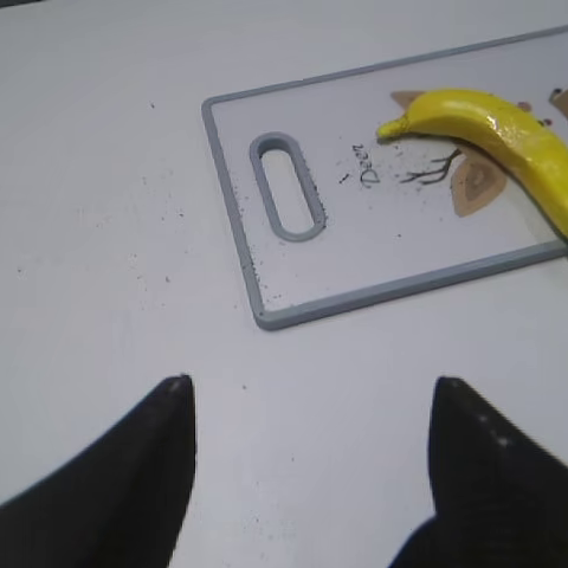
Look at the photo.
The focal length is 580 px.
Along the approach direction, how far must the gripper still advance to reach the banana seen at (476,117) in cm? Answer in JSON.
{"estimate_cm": 33.9}
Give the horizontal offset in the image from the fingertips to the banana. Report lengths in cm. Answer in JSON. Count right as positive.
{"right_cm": 12.4}
